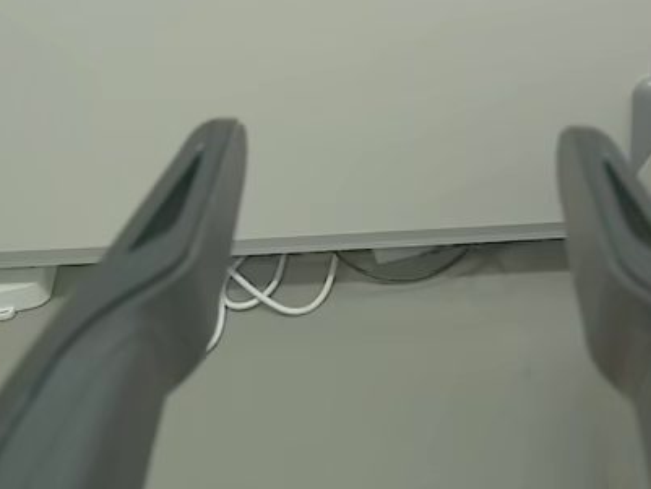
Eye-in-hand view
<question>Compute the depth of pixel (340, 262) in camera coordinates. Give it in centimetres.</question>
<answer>Approx. 95.7 centimeters</answer>
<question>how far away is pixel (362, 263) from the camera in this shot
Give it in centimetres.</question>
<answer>Approx. 94.7 centimeters</answer>
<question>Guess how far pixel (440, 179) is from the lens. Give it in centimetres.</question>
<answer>Approx. 81.0 centimeters</answer>
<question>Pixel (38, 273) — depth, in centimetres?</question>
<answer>Approx. 96.3 centimeters</answer>
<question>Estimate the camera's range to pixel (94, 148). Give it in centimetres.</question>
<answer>Approx. 83.0 centimeters</answer>
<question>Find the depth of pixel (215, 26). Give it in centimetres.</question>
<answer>Approx. 73.4 centimeters</answer>
